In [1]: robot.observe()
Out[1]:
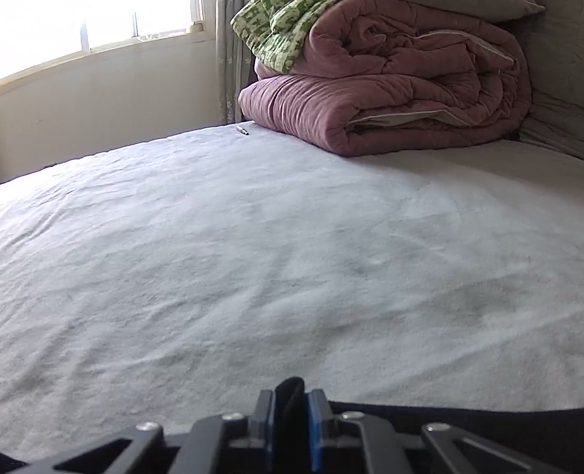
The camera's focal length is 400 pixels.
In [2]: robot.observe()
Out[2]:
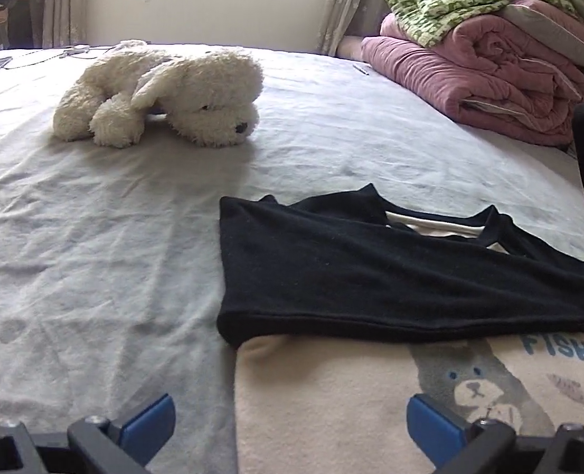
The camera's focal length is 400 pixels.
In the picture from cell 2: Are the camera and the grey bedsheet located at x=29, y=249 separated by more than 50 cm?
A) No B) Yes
A)
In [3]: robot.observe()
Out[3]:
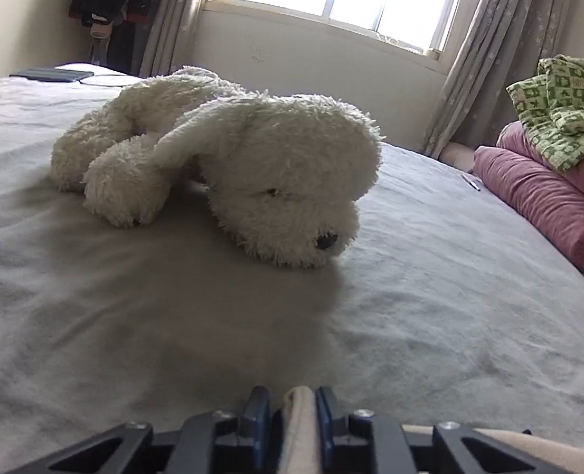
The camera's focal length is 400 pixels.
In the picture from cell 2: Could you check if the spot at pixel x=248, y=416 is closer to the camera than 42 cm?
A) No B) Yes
B)
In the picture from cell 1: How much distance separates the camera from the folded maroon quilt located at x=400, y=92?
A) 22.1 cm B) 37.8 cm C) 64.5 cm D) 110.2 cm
C)
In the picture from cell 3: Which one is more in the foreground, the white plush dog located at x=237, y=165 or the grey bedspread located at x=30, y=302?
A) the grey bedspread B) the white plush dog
A)
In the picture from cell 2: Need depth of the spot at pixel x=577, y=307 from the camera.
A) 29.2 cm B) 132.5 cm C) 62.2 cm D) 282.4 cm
A)
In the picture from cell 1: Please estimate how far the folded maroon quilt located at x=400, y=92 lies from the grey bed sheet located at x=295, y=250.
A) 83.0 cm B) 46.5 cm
B)
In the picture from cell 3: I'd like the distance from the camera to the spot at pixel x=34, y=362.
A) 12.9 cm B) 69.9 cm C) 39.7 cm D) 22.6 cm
A)
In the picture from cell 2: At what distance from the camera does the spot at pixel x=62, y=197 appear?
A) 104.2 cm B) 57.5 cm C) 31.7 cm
C)
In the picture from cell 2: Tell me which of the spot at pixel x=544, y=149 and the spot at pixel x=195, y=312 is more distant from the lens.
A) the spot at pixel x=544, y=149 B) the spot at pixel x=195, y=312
A)
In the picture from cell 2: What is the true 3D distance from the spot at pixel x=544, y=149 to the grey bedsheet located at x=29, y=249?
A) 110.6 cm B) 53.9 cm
A)
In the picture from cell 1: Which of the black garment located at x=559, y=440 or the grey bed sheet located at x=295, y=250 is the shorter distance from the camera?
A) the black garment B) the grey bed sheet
A)
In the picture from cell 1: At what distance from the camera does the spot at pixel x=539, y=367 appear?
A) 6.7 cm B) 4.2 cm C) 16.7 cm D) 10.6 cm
C)
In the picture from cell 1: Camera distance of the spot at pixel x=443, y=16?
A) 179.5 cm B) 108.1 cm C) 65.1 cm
C)
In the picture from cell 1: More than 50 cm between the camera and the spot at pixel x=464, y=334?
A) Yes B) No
B)
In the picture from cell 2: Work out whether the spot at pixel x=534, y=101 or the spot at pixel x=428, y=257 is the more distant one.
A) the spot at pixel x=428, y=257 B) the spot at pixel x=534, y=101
B)
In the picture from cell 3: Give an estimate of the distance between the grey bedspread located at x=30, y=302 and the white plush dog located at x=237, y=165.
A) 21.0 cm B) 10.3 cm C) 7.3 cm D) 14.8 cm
D)
